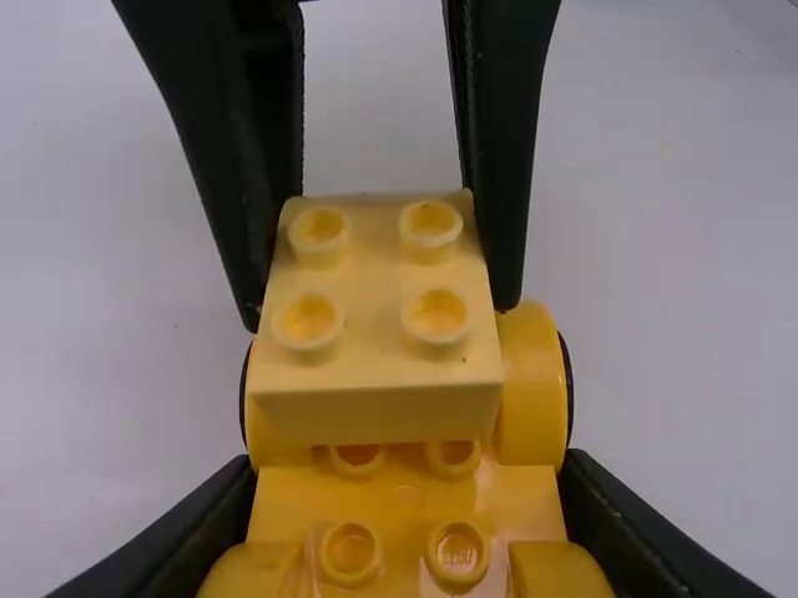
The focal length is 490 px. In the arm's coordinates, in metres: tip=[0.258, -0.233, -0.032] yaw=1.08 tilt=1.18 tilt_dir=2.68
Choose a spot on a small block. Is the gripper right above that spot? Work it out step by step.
Small block: at (374, 273)
Where the gripper would land: (412, 480)
Offset right in the picture ~ -0.001 m
Offset up in the picture ~ 0.012 m
Picture right, in the arm's axes = (cos(yaw), sin(yaw)) = (cos(1.08), sin(1.08)) = (0.471, 0.882)
Picture up, in the arm's axes = (-sin(yaw), cos(yaw)) = (-0.882, 0.471)
Move = offset right * picture right + offset up * picture up = -0.001 * (0.471, 0.882) + 0.012 * (-0.882, 0.471) = (-0.011, 0.005) m
Target = tip + move = (0.258, -0.233) + (-0.011, 0.005) = (0.247, -0.228) m
Length of the move = sqrt((-0.011)**2 + 0.005**2) = 0.012 m
Lined up (within 0.02 m)? 0.012 < 0.02, so yes
